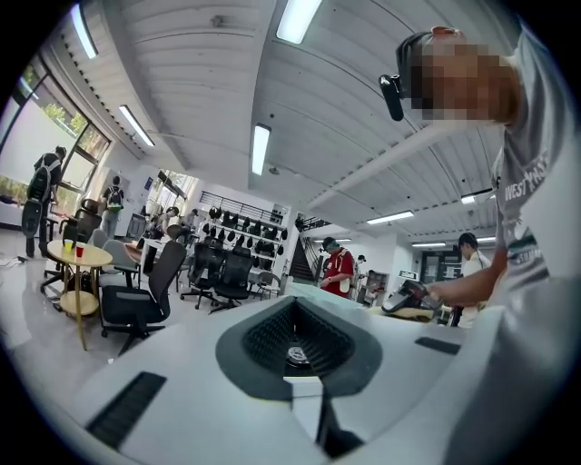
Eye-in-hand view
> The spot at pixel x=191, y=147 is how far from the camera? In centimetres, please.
243.8 cm from the camera.
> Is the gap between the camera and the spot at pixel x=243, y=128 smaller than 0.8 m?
nope
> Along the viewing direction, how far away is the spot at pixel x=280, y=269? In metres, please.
The camera is 3.701 m from the spot at pixel x=280, y=269.
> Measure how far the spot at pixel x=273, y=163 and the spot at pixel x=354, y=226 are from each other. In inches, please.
roughly 137.2 in
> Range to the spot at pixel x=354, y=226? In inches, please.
The depth is 181.9 in.
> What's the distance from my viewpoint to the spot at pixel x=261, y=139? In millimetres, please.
Its depth is about 1604 mm.
